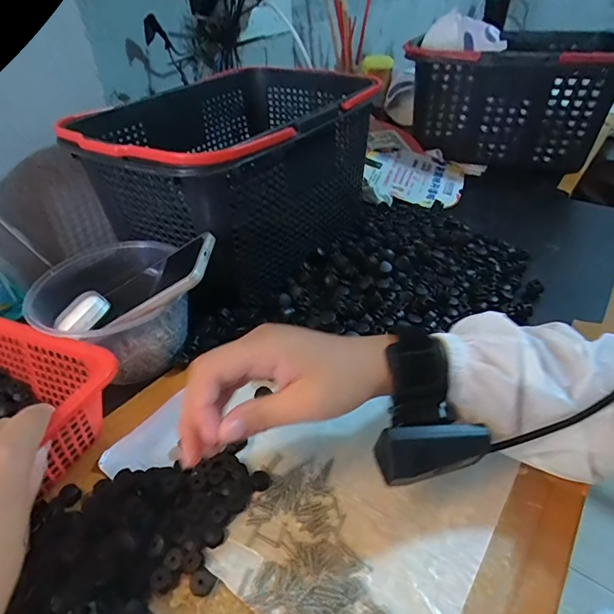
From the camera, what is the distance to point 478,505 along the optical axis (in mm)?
308

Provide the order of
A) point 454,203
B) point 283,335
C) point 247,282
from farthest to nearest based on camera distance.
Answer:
1. point 454,203
2. point 247,282
3. point 283,335

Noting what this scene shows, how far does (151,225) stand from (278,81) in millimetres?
323

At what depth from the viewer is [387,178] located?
702mm

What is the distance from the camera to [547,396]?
0.900 ft

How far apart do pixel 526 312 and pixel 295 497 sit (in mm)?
306

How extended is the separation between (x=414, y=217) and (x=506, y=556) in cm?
44.4

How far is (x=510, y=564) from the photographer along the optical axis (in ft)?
0.905

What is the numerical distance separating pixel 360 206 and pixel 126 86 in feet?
1.296

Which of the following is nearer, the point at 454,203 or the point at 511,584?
the point at 511,584

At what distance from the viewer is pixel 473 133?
736 mm

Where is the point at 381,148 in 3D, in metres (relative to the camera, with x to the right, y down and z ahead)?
(0.130, -0.279, 0.756)

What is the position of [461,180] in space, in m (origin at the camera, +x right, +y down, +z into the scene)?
(0.263, -0.216, 0.735)

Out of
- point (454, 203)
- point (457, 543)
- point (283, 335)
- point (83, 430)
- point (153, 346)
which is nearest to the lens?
point (283, 335)

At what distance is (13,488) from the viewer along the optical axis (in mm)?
217

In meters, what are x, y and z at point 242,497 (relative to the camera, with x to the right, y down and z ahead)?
(-0.047, 0.138, 0.311)

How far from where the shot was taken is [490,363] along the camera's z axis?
0.277 meters

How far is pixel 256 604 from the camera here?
26.5cm

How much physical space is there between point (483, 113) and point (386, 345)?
0.610 meters

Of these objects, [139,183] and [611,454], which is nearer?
[611,454]

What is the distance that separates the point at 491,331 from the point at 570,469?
4.15 inches

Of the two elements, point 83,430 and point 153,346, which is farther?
point 153,346

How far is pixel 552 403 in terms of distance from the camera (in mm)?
277
